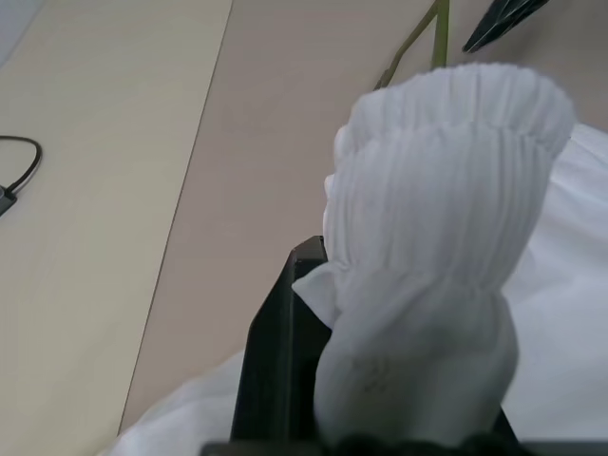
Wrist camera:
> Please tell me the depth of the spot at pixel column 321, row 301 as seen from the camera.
0.077 m.
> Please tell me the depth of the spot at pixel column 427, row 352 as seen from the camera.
0.066 m.
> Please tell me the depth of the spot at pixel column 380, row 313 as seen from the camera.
0.069 m.
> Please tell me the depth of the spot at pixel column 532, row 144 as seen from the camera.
0.077 m.
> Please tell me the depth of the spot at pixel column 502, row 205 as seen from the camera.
0.073 m.
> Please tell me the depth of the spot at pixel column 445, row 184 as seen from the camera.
0.073 m.
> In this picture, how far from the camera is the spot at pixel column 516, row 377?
It's roughly 0.176 m from the lens.
